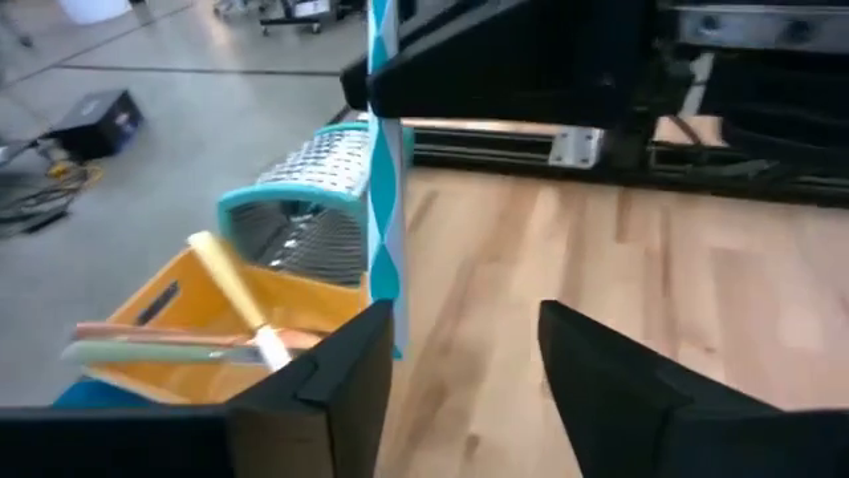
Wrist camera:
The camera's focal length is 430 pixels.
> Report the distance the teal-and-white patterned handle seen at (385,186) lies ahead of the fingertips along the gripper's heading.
0.021 m
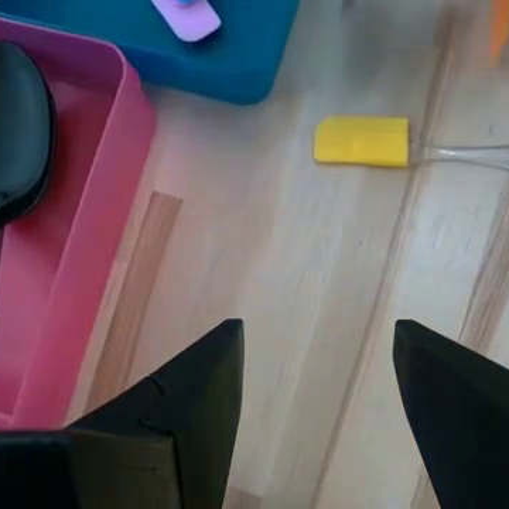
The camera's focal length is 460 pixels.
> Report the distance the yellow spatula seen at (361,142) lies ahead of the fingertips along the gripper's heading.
0.205 m
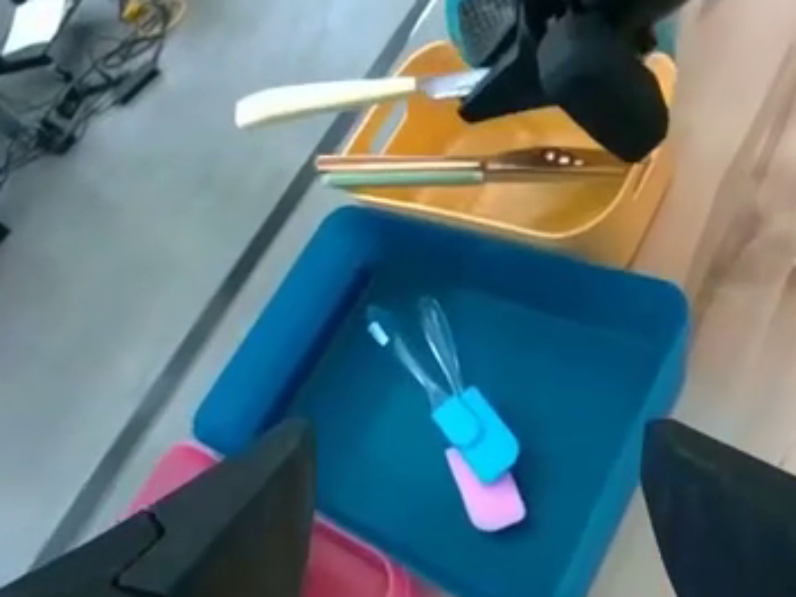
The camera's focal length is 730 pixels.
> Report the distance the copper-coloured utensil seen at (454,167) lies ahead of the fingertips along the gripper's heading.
0.395 m
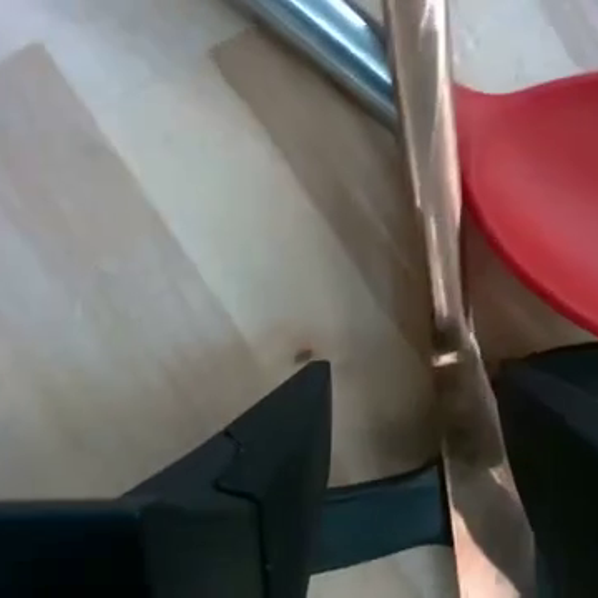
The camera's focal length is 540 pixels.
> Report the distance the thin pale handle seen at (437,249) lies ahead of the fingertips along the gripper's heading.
0.016 m
